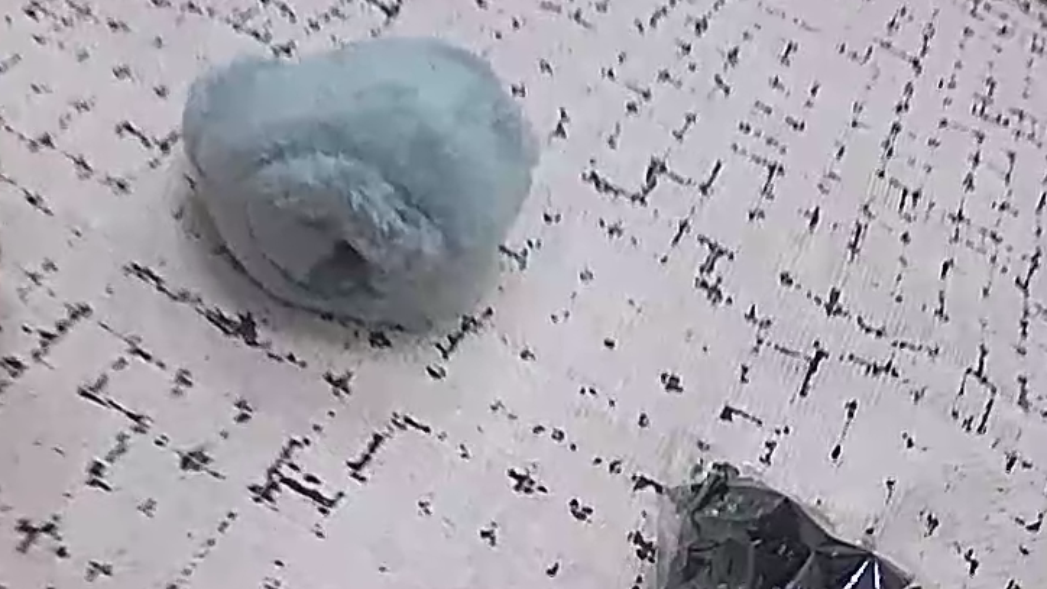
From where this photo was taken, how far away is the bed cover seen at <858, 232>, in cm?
39.3
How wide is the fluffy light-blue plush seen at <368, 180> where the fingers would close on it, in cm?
9.5
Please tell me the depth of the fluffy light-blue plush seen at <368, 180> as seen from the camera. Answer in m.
0.274
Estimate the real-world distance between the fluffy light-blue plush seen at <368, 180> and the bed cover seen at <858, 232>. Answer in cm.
21.7
